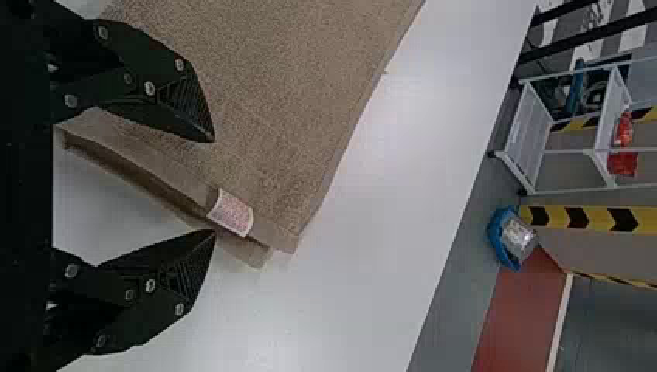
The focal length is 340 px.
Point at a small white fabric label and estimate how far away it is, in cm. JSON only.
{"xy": [231, 213], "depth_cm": 20.3}
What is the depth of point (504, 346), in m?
1.890
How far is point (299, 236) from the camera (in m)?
0.243
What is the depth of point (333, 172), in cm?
26.6
